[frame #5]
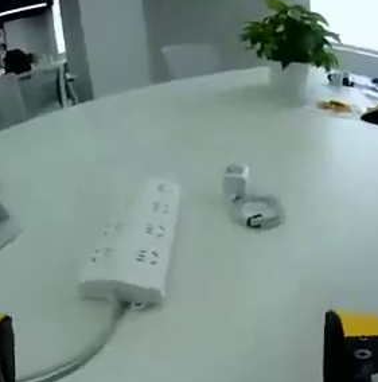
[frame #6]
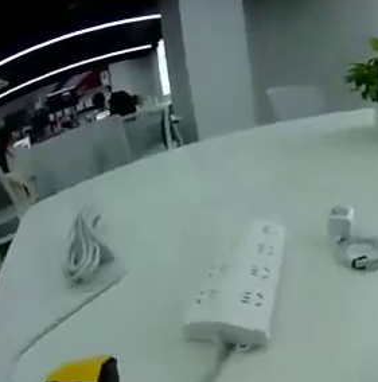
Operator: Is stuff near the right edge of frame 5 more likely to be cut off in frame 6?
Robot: yes
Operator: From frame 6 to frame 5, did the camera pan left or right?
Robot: right
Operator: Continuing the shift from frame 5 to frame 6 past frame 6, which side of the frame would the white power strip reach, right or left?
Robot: right
